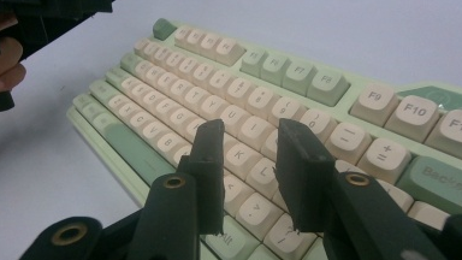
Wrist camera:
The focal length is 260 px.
<question>How wide must the gripper open to fit around the letter key at 242,157 (mm)? No need to be exact. Return JSON.</question>
<answer>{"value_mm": 18}</answer>
<question>From the camera, how far is the letter key at 242,157 (mm)? No need to be exact. Return JSON.</question>
<answer>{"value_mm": 145}</answer>
